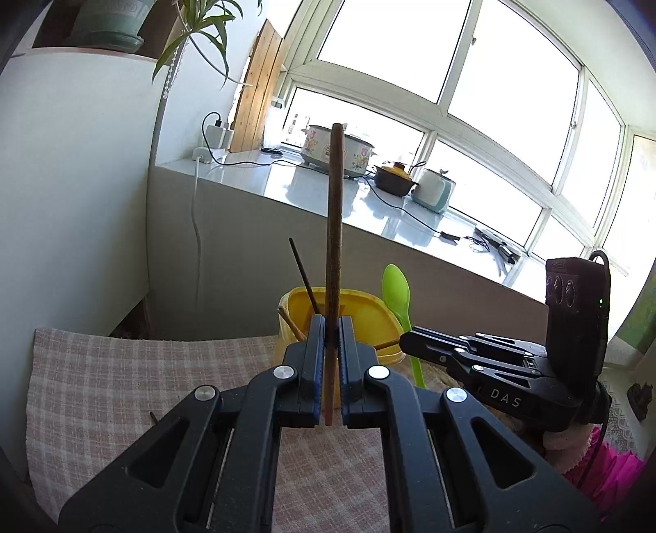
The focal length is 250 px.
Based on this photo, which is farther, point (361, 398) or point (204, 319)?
point (204, 319)

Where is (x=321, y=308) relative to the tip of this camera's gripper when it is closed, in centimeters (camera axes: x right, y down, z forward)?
(-0.8, 2.9, 19.3)

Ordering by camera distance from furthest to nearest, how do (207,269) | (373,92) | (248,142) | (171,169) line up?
(373,92), (248,142), (207,269), (171,169)

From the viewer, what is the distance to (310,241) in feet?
1.415

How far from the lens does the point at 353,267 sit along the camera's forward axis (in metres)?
0.447

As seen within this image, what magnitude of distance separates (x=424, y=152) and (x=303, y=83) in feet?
2.064

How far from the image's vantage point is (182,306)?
513 mm

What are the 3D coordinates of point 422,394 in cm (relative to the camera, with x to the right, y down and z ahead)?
(3.1, 4.4, 7.0)

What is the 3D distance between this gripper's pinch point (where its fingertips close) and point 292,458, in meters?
0.227

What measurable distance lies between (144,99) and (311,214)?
368 millimetres

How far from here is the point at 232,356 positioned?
331 millimetres

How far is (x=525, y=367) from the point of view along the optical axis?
0.118 metres

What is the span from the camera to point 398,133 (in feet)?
3.353

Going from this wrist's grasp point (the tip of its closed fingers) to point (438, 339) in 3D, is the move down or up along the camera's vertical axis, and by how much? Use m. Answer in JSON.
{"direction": "down", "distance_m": 0.025}

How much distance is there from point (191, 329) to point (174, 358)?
0.944ft

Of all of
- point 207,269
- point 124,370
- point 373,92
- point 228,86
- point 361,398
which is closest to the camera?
point 361,398

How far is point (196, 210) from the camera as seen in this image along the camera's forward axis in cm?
41.5

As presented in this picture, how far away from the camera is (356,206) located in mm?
556

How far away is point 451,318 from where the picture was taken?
0.487 meters

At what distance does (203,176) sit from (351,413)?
453mm

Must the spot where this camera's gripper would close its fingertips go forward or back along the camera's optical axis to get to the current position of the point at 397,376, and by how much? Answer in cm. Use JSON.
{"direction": "back", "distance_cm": 5.5}

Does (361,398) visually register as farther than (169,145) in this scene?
No

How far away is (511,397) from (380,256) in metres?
0.351

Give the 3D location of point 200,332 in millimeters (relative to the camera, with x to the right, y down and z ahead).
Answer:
(-308, 176, 540)

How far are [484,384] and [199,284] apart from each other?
514mm

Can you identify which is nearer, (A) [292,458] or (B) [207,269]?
(A) [292,458]

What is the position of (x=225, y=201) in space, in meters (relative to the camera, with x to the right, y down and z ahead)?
(-0.179, -0.102, 0.408)
